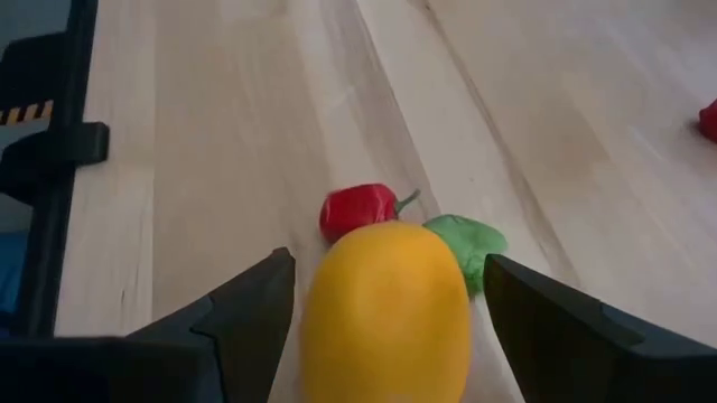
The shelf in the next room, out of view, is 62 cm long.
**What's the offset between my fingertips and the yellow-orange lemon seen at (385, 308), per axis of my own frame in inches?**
left by 0.1, down by 0.3 and back by 0.5

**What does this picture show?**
A rounded yellow-orange item sits between two dark gripper fingers above a pale wooden surface, with a red item and a green item just behind it.

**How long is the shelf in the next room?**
62 cm

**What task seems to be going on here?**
The gripper seems to be picking up or putting down a yellow-orange fruit or vegetable.

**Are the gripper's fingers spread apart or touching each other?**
Spread apart

